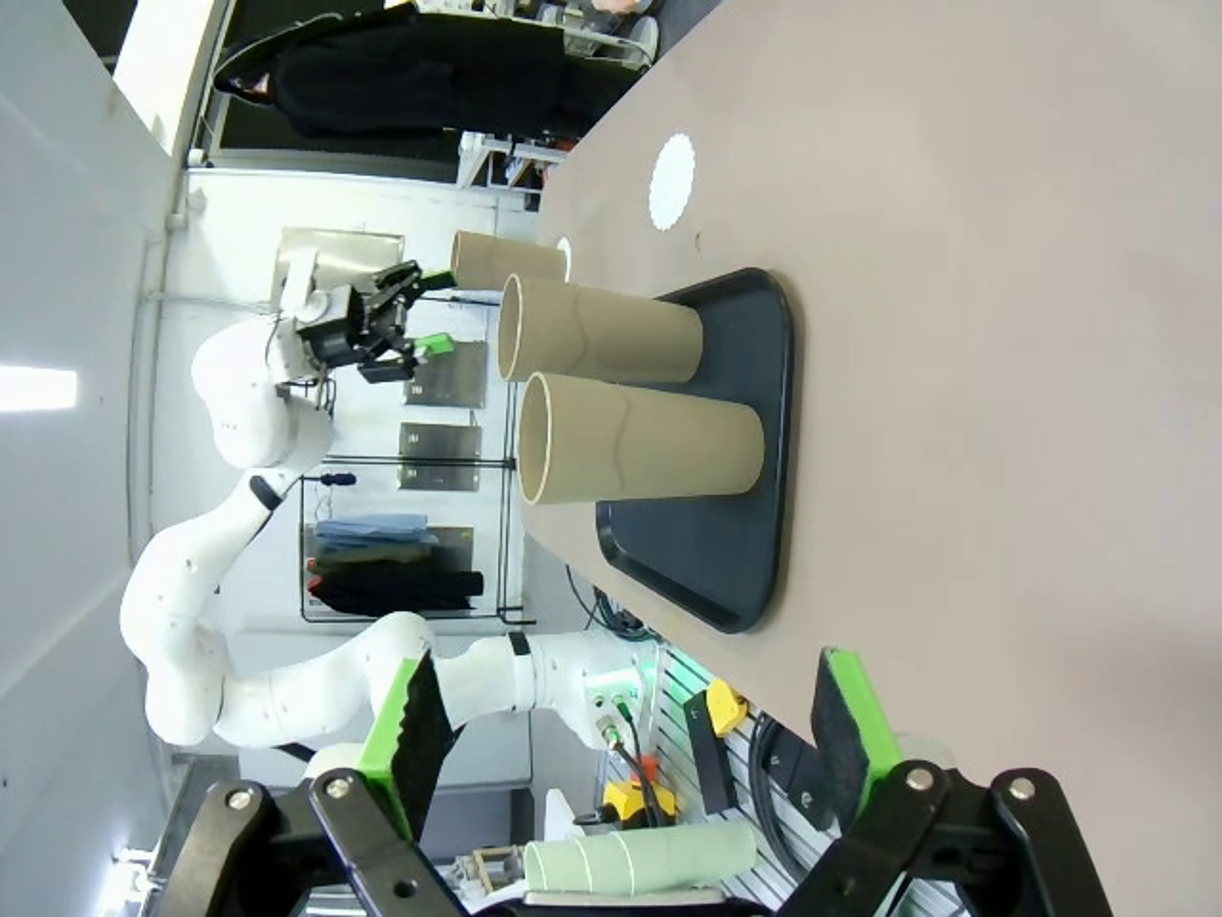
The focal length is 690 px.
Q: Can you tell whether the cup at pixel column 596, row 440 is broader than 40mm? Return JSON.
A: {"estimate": true}
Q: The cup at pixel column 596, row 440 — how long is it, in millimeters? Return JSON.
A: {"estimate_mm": 169}
